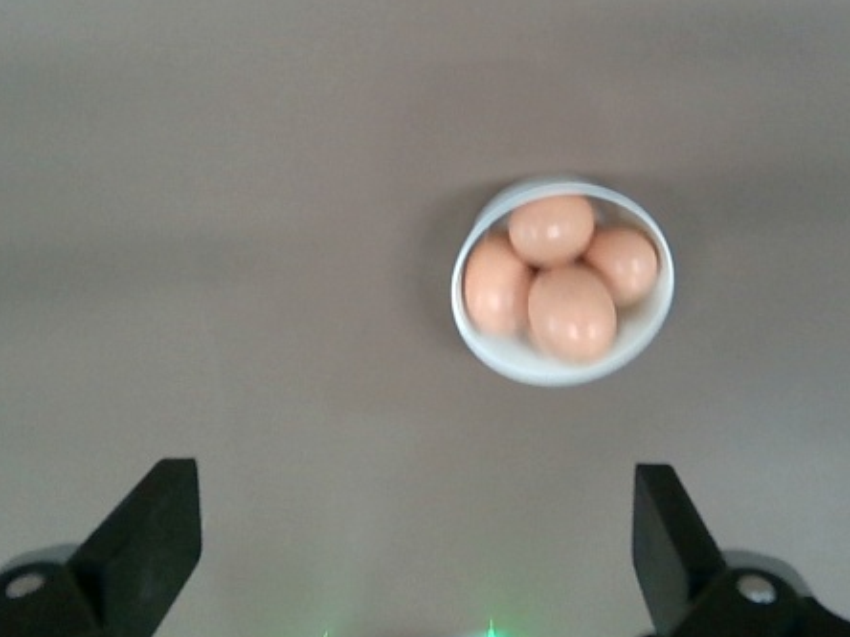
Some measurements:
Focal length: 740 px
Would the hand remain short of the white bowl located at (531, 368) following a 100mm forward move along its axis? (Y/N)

Y.

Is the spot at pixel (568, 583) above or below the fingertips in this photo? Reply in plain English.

The spot at pixel (568, 583) appears below the fingertips in the photo.

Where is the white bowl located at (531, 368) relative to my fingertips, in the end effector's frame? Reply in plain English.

The TCP reaches the white bowl located at (531, 368) after a tool-frame translation of 46mm right, 57mm down and 242mm forward.

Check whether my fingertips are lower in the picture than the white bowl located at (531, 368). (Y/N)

Y.

